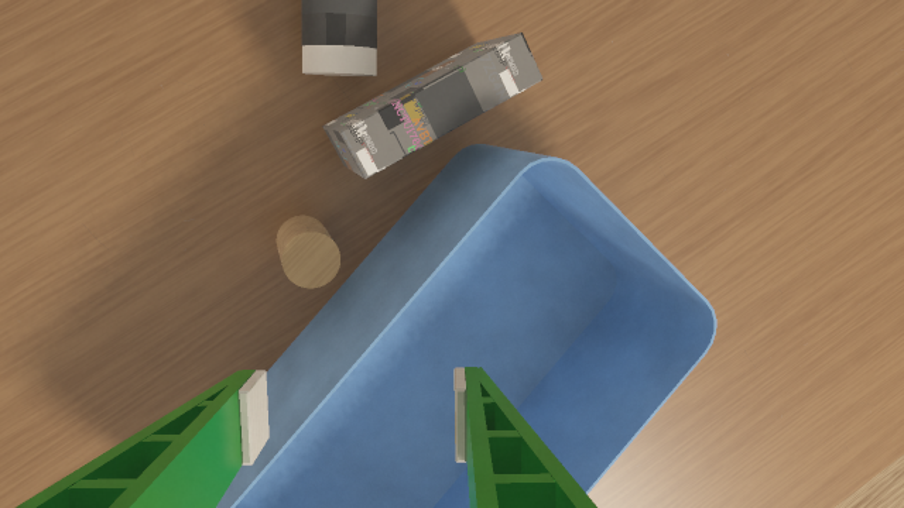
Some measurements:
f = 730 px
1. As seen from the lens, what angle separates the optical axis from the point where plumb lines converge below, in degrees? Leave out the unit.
20
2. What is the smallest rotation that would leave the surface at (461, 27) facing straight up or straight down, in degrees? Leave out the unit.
0
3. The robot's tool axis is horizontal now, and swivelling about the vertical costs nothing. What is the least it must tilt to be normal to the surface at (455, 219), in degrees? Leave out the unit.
0
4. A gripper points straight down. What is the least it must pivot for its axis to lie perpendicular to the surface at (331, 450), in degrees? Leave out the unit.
0
